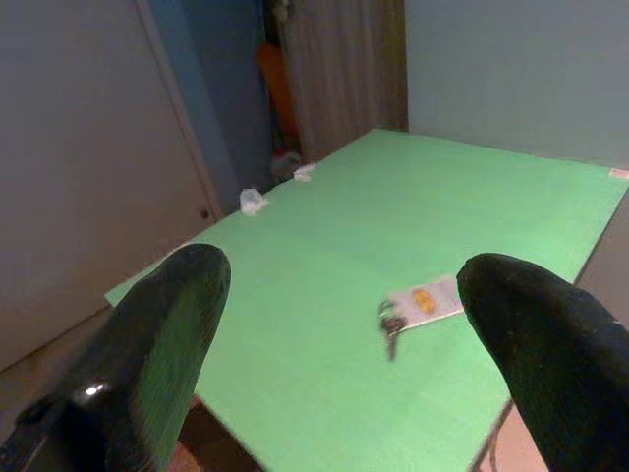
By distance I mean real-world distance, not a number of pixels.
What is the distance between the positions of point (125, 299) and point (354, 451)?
11.52 inches

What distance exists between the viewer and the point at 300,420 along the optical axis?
341mm

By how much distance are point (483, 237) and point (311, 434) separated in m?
0.306

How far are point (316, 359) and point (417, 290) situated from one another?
0.432ft

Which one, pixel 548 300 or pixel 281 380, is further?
pixel 281 380

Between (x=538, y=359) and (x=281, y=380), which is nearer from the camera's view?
(x=538, y=359)

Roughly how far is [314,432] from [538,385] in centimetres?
29.4

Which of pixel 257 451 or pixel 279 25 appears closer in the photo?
pixel 257 451

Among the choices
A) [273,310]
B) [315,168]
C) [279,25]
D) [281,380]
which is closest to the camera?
[281,380]

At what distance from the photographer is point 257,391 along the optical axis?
372 mm

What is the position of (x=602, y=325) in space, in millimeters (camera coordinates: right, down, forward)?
(46, 14, 65)

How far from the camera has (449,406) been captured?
12.83 inches

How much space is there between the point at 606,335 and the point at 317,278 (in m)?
0.422

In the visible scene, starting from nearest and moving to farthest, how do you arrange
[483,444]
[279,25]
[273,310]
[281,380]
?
1. [483,444]
2. [281,380]
3. [273,310]
4. [279,25]

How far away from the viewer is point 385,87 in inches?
36.88

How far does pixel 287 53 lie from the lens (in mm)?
1095

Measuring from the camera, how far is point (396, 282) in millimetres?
451

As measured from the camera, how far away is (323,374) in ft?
1.226

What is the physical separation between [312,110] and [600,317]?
3.760 feet

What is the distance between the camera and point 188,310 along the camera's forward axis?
7.7 centimetres

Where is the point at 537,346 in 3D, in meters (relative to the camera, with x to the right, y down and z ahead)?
(0.040, 0.020, 0.073)

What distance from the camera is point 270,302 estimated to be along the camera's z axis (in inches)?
18.26

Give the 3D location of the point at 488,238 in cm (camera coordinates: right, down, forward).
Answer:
(20.6, 0.1, 48.7)
